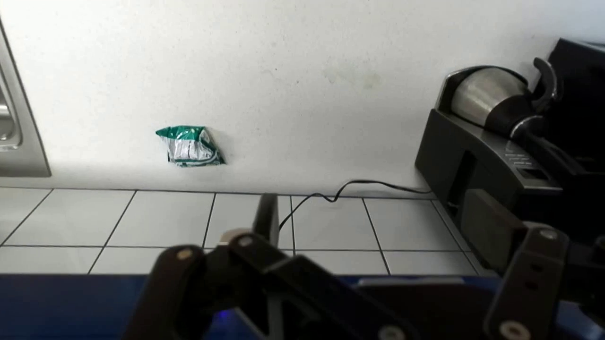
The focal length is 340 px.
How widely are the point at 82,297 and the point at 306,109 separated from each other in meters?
0.640

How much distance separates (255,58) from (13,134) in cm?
59.3

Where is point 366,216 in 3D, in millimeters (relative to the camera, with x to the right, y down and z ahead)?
(160, 135, 913)

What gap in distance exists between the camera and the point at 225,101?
0.795 metres

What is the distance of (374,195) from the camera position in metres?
0.979

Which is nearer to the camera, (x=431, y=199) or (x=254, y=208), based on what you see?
(x=254, y=208)

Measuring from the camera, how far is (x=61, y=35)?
697 millimetres

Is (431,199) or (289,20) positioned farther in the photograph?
(431,199)

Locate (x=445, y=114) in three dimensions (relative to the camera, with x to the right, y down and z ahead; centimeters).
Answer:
(32.9, -12.2, 81.2)

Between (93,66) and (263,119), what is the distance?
37.4 centimetres

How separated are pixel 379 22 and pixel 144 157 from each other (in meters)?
0.635

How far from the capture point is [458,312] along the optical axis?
3.30 inches

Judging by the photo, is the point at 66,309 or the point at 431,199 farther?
the point at 431,199

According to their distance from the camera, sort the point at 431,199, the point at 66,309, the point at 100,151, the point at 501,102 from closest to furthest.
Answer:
the point at 66,309
the point at 501,102
the point at 100,151
the point at 431,199

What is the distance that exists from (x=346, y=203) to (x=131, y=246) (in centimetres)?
53.4

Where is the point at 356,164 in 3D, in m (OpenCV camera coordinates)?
(0.134, -0.005, 0.917)

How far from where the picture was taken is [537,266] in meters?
0.090

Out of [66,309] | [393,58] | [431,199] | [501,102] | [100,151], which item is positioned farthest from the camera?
[431,199]

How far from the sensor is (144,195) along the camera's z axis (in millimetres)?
885

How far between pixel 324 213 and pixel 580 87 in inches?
24.55

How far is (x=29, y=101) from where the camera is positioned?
2.492 ft

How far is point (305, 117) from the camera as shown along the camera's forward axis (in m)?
0.833

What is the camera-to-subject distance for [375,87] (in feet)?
2.648
